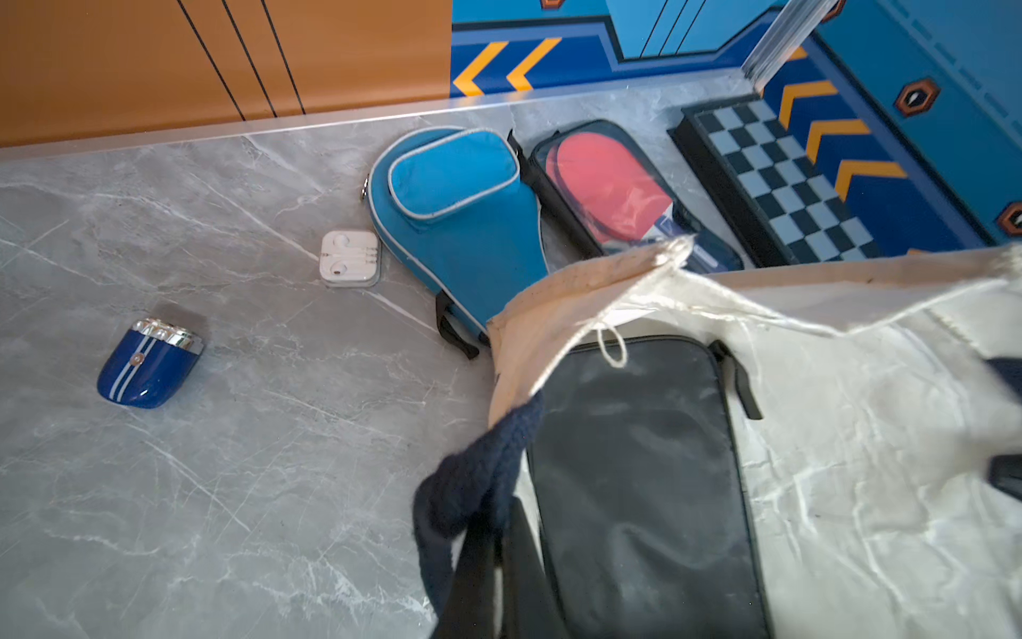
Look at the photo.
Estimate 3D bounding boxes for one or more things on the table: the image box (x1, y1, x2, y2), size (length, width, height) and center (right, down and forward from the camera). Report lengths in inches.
blue paddle case: [365, 127, 548, 359], [9.5, 6.8, 2.3], [-2.1, -4.2, 15.9] in

